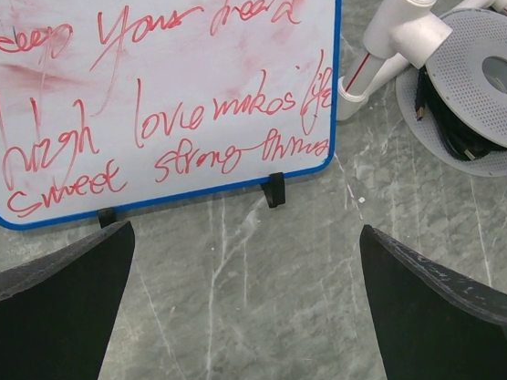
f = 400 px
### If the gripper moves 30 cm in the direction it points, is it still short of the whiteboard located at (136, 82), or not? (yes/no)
no

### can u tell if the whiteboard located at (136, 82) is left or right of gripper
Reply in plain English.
To line up with the whiteboard located at (136, 82), the gripper must shift left.

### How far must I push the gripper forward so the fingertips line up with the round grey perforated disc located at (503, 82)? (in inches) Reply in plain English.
The approach-axis offset between the TCP and the round grey perforated disc located at (503, 82) is 11.7 in.

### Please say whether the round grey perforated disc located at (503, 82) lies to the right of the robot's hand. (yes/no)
yes

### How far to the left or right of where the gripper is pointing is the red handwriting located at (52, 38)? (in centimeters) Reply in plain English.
Seen from the wrist camera, the red handwriting located at (52, 38) is offset from the fingertips by 13.9 cm to the left.

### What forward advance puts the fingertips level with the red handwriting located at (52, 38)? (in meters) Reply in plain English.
Along the gripper's pointing direction, the red handwriting located at (52, 38) lies ahead of the fingertips by 0.165 m.

